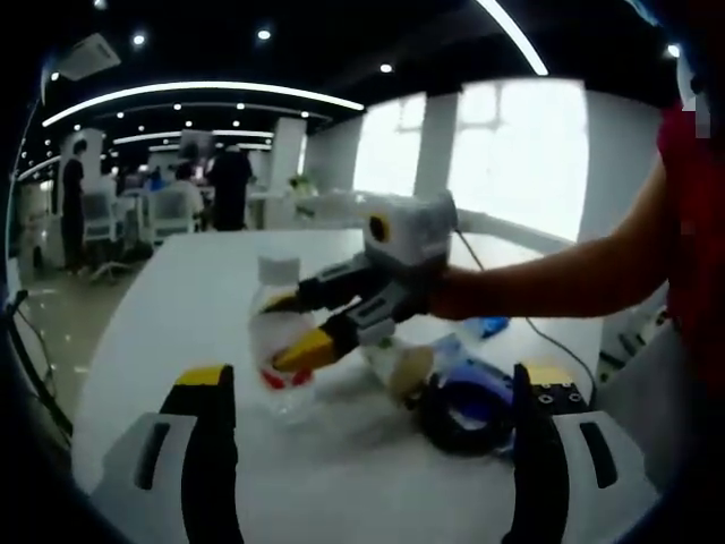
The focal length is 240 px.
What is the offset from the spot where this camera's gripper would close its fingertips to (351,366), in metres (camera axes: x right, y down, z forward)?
(-0.026, 0.087, 0.184)

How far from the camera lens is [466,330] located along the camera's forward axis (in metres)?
0.43

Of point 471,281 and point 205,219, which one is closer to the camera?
point 471,281

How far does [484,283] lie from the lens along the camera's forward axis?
0.790ft

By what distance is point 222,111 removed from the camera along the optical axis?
3.89 meters

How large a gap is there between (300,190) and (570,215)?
336.1 cm

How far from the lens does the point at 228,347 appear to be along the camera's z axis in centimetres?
28.9

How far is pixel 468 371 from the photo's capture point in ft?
0.99

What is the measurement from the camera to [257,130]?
16.543ft

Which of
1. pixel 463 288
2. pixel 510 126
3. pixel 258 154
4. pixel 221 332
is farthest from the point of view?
pixel 258 154

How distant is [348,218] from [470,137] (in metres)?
1.86

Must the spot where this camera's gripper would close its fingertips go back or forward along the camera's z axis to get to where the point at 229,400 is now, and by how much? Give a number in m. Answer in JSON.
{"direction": "back", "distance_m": 0.051}

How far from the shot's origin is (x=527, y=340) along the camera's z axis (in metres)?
0.41

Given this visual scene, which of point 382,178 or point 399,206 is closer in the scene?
point 399,206

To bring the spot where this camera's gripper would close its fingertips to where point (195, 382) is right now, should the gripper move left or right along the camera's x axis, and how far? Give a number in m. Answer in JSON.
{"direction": "left", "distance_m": 0.068}

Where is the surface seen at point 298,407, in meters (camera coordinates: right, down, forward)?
(-0.074, 0.142, 0.203)

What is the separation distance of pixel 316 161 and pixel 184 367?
6.62m

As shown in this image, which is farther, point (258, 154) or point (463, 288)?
point (258, 154)

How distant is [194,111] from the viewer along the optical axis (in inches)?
132.41

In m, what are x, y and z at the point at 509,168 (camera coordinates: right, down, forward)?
(1.536, -1.094, 2.232)

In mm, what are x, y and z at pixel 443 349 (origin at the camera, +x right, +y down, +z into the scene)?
(107, 126, 336)

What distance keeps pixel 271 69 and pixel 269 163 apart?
276.5 cm

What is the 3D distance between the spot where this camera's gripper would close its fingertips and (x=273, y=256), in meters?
0.10

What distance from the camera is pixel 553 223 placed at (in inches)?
74.85

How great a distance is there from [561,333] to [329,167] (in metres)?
5.86

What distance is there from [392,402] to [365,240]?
191mm

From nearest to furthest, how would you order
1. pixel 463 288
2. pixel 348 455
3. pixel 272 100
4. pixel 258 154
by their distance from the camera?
pixel 348 455 → pixel 463 288 → pixel 272 100 → pixel 258 154
